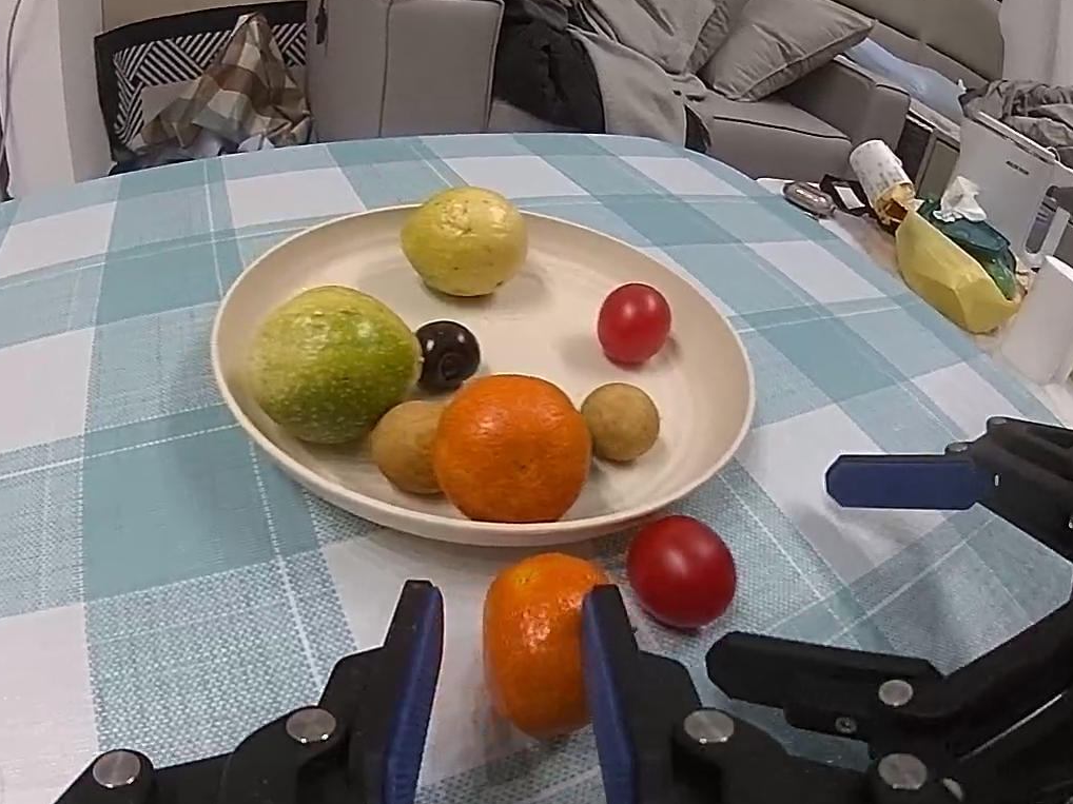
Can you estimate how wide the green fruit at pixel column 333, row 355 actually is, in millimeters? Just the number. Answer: 47
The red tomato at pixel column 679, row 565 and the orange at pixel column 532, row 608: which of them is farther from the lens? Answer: red tomato
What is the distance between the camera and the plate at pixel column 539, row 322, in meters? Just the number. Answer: 0.275
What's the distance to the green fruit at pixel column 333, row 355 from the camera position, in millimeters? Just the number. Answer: 175
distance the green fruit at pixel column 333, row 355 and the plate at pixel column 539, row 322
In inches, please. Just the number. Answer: 4.7
